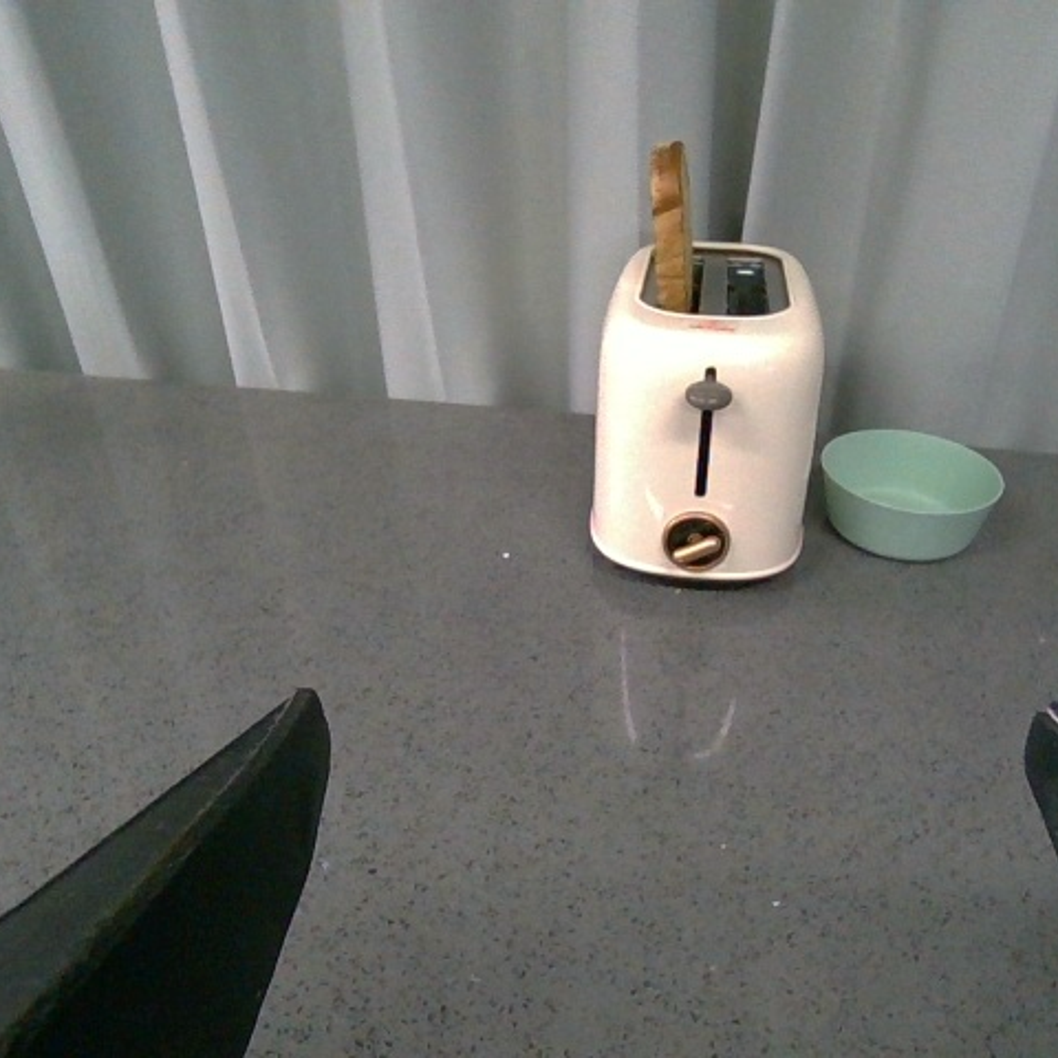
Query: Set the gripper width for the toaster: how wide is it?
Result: about 12.2 centimeters
